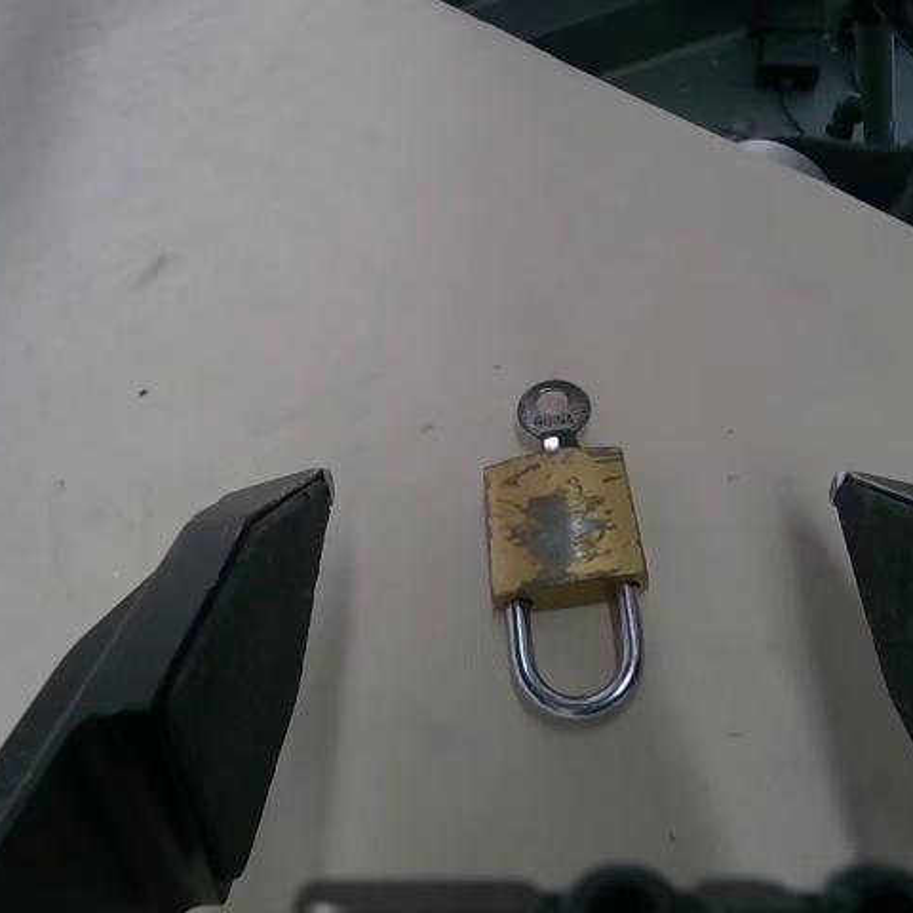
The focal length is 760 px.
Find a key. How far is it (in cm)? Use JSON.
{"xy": [554, 407], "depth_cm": 12.7}
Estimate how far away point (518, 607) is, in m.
0.11
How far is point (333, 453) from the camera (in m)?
0.13
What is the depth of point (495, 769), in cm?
9.9
